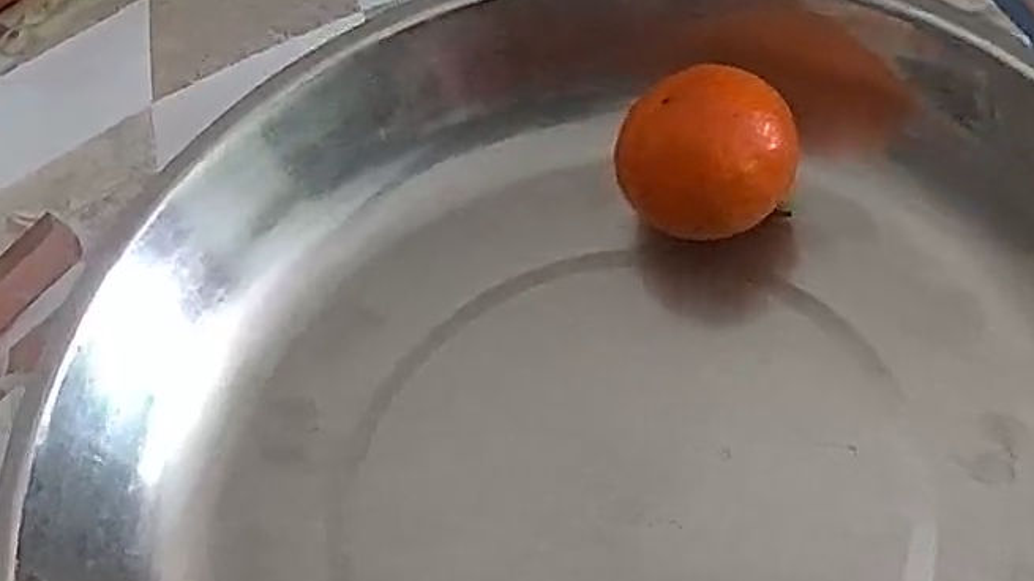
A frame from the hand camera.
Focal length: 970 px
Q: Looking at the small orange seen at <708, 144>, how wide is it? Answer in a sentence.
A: It's about 0.036 metres across.
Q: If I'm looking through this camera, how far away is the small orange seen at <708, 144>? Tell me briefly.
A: 0.174 metres.
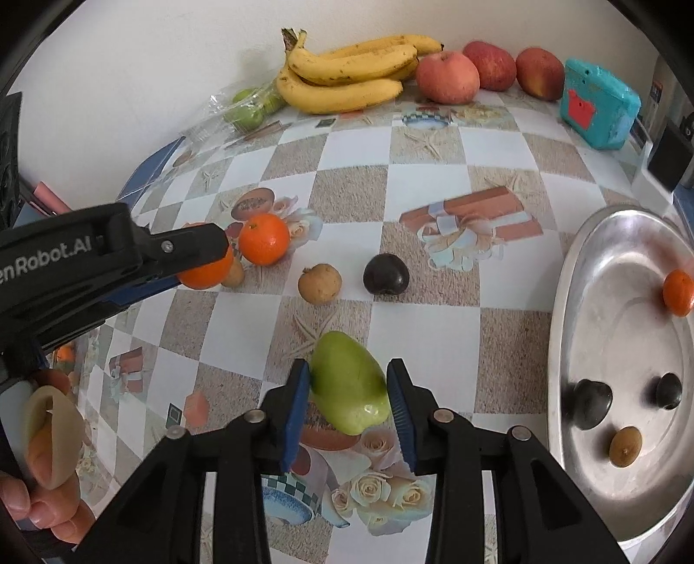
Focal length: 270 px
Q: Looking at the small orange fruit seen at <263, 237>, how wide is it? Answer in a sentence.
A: It's about 0.037 metres across.
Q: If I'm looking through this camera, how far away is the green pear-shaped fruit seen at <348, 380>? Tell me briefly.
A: 0.105 metres.
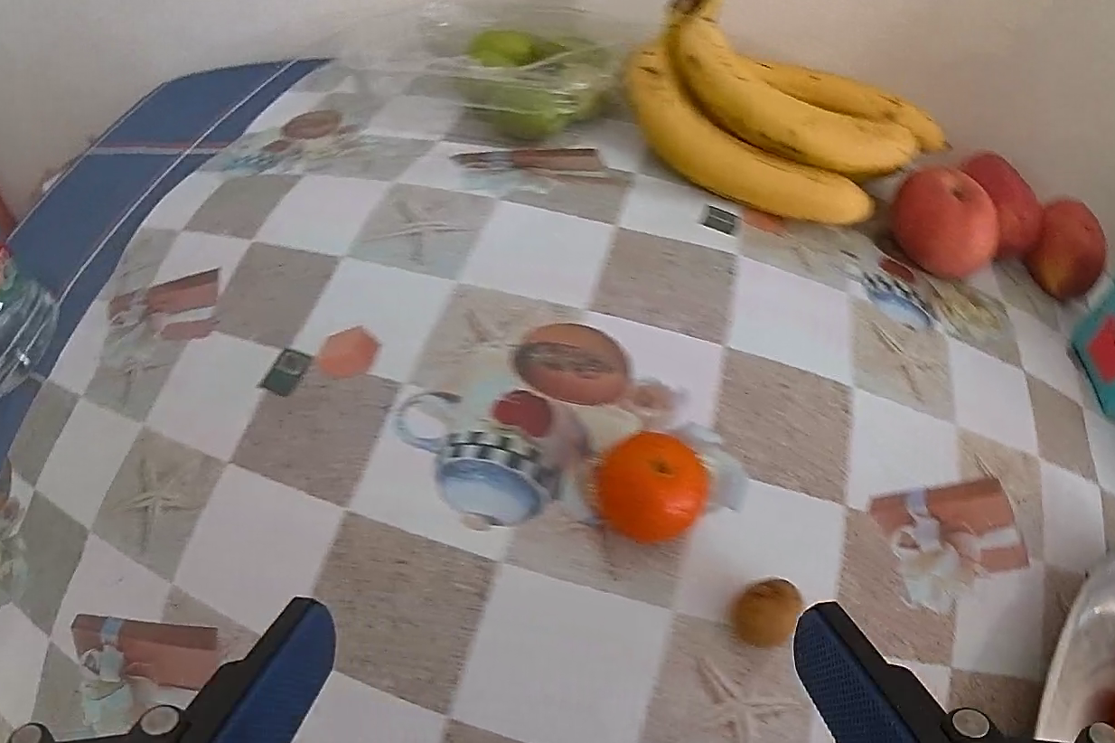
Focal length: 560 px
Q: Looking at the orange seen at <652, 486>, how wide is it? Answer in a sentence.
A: It's about 0.039 metres across.
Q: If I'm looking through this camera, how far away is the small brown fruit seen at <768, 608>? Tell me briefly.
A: 0.175 metres.
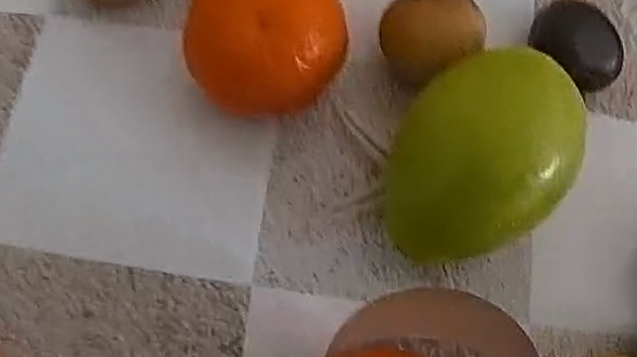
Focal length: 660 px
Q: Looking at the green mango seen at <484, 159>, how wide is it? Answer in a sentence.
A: It's about 0.037 metres across.
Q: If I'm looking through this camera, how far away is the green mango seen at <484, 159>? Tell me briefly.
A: 0.130 metres.
